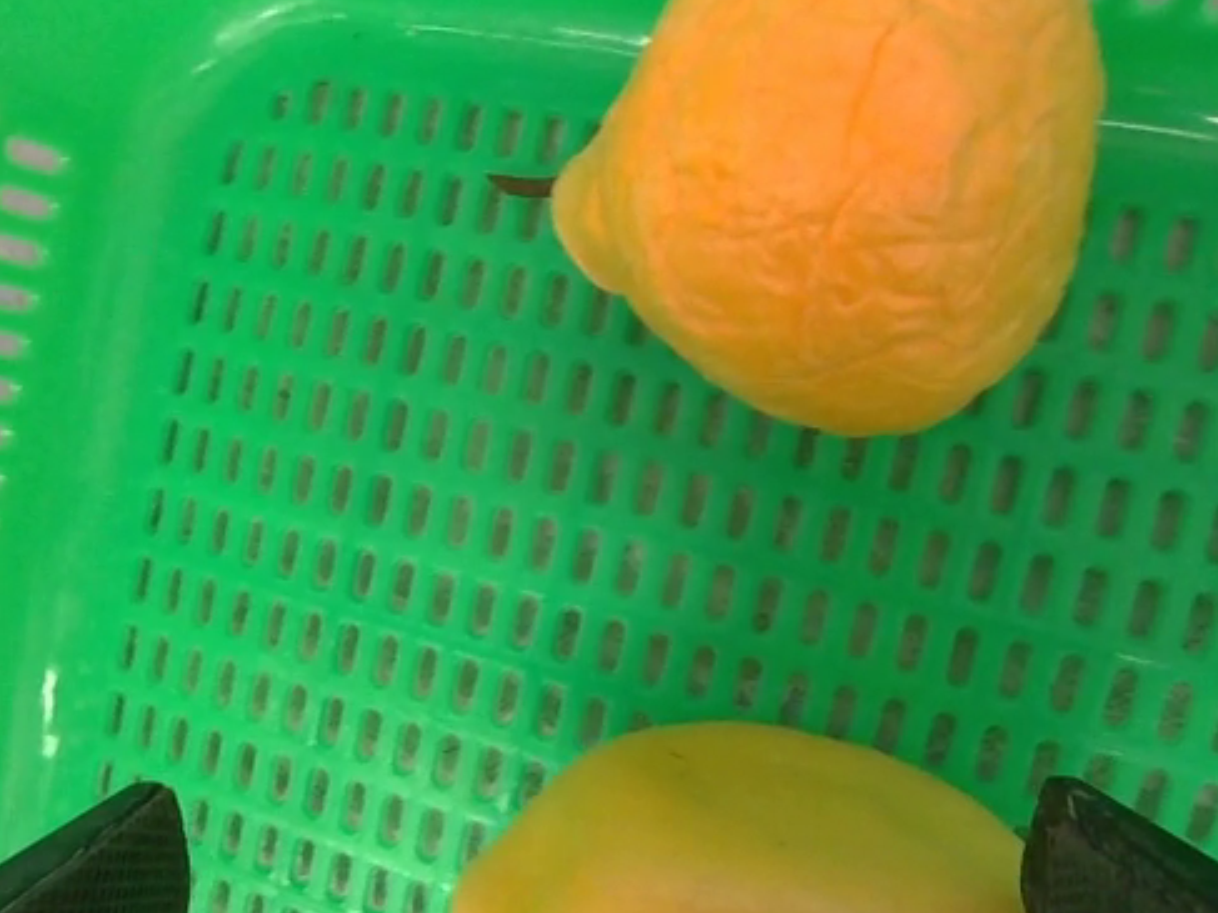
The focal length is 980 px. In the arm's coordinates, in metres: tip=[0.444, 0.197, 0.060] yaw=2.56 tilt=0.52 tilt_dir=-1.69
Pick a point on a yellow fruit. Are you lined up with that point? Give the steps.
Yellow fruit: at (761, 911)
Where the gripper would land: (628, 799)
Error right in the image: about 0.015 m
Error up in the image: about -0.007 m
Image right, in the arm's axes = (cos(yaw), sin(yaw)) = (cos(2.56), sin(2.56)) = (-0.836, 0.549)
Image up, in the arm's axes = (-sin(yaw), cos(yaw)) = (-0.549, -0.836)
Move = error right * image right + error up * image up = 0.015 * (-0.836, 0.549) + (-0.007) * (-0.549, -0.836) = (-0.009, 0.014) m
New position = tip + move = (0.444, 0.197) + (-0.009, 0.014) = (0.435, 0.211) m
Distance to move = sqrt((-0.009)^2 + 0.014^2) = 0.017 m
Lined up (within 0.02 m)? 0.017 < 0.02, so yes
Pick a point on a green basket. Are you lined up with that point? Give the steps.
Green basket: at (71, 378)
Where the gripper would land: (628, 799)
Error right in the image: about -0.096 m
Error up in the image: about 0.052 m
Image right, in the arm's axes = (cos(yaw), sin(yaw)) = (cos(2.56), sin(2.56)) = (-0.836, 0.549)
Image up, in the arm's axes = (-sin(yaw), cos(yaw)) = (-0.549, -0.836)
Move = error right * image right + error up * image up = -0.096 * (-0.836, 0.549) + 0.052 * (-0.549, -0.836) = (0.052, -0.096) m
New position = tip + move = (0.444, 0.197) + (0.052, -0.096) = (0.496, 0.101) m
Distance to move = sqrt(0.052^2 + (-0.096)^2) = 0.109 m
Lined up (within 0.02 m)? 0.109 >= 0.02, so no
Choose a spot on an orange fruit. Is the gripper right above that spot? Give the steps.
Orange fruit: at (856, 136)
Where the gripper would land: (628, 799)
Error right in the image: about 0.024 m
Error up in the image: about 0.064 m
Image right, in the arm's axes = (cos(yaw), sin(yaw)) = (cos(2.56), sin(2.56)) = (-0.836, 0.549)
Image up, in the arm's axes = (-sin(yaw), cos(yaw)) = (-0.549, -0.836)
Move = error right * image right + error up * image up = 0.024 * (-0.836, 0.549) + 0.064 * (-0.549, -0.836) = (-0.055, -0.040) m
New position = tip + move = (0.444, 0.197) + (-0.055, -0.040) = (0.389, 0.157) m
Distance to move = sqrt((-0.055)^2 + (-0.040)^2) = 0.068 m
Lined up (within 0.02 m)? 0.068 >= 0.02, so no
